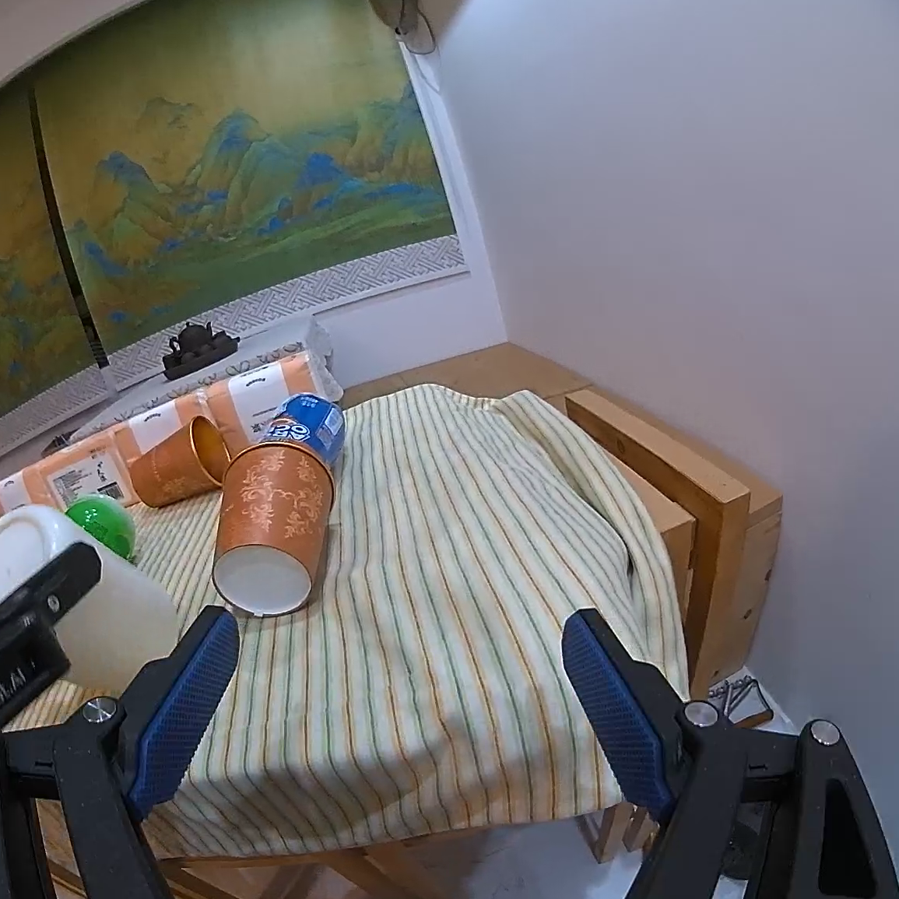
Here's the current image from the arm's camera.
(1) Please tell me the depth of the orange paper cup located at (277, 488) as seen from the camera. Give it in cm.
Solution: 26.2
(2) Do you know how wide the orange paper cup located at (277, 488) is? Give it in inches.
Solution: 2.3
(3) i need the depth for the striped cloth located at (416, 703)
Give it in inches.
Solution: 7.0
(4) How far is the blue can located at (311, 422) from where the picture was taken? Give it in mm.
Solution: 363
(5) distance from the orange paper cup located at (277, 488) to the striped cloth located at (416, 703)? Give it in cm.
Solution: 14.1
